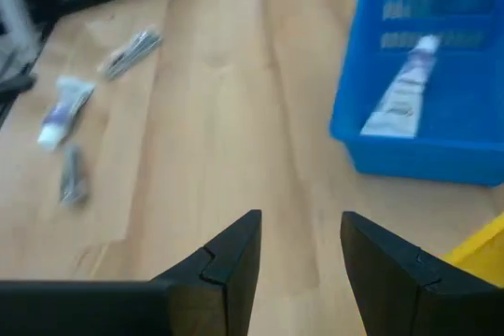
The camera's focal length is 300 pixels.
How far do I shift left or right to line up with the white tube near 394,119? Round it. Don't use digits. Answer: right by seven centimetres
How far would the fingers have to move in a straight line to touch the small tube near 77,89? Round it. Don't use digits. Answer: thirty-four centimetres
Project the fingertip-to-blue bin near 499,125 vector onto the approach axis: how long is it? Round it. Don't use digits. Answer: eleven centimetres
